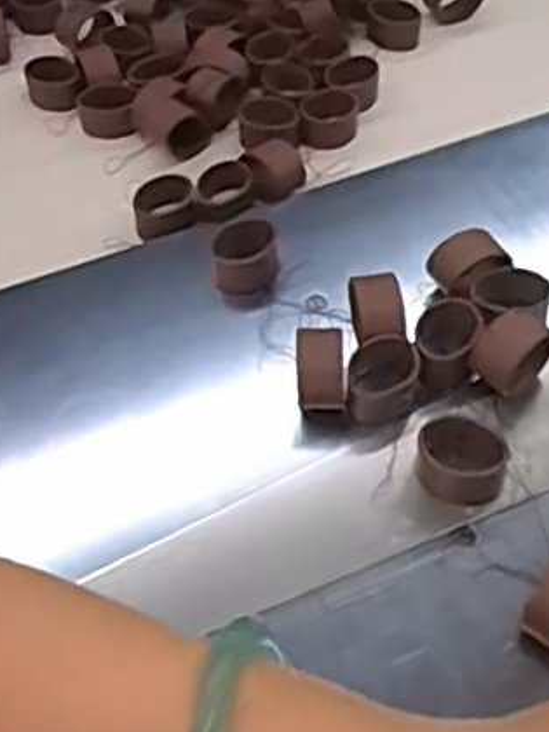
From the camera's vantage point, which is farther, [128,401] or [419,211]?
[419,211]

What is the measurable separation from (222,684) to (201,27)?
0.385m

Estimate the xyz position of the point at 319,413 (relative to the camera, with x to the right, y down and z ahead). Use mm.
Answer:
(17, 17, 412)

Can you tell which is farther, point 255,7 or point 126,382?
point 255,7

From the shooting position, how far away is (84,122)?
544mm

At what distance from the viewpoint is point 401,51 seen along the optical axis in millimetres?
583

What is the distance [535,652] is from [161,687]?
0.130 metres

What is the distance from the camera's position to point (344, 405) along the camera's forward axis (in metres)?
0.411

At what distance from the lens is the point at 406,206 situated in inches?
19.39

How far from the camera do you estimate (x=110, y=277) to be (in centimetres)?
47.2

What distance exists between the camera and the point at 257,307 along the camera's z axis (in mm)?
456

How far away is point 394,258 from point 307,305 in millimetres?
53

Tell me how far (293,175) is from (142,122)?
0.291 feet

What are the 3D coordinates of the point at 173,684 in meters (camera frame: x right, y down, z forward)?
(-0.027, 0.085, 0.299)

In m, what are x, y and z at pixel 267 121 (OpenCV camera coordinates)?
(-0.003, -0.121, 0.523)

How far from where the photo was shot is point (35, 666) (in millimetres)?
294

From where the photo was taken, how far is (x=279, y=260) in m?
0.465

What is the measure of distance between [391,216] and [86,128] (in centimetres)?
16.9

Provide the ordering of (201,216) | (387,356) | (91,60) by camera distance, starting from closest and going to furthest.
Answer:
(387,356) < (201,216) < (91,60)

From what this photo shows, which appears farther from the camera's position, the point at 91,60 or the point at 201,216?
the point at 91,60

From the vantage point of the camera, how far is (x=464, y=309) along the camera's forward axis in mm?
428

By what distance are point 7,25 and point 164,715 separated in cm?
42.7

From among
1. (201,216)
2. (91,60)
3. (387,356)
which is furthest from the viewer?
(91,60)
